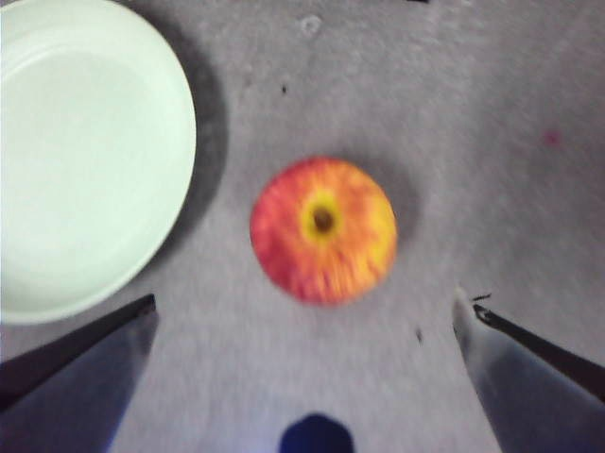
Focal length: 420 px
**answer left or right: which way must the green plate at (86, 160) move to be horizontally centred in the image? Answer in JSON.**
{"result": "right"}

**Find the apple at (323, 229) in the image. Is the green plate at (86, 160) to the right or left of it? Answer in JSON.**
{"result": "left"}

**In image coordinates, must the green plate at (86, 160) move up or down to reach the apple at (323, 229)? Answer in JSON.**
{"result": "down"}

